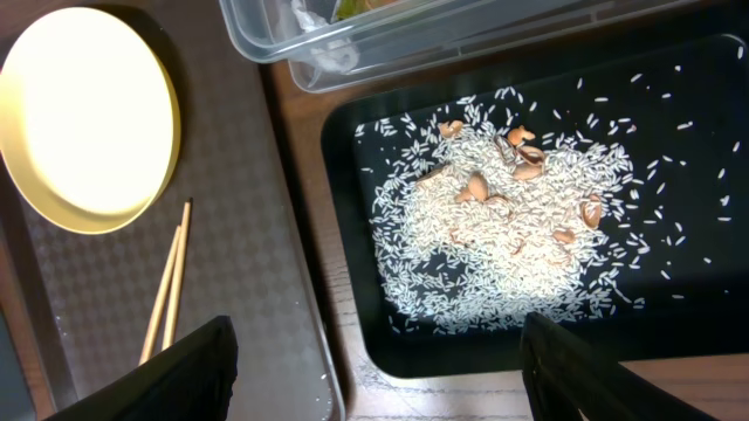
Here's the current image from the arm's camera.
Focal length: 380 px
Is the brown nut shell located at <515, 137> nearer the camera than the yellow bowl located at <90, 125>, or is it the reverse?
The brown nut shell is closer to the camera.

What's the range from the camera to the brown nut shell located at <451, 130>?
I'd say 26.4 centimeters.

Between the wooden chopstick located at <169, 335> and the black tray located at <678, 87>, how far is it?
Estimated: 42.8 centimeters.

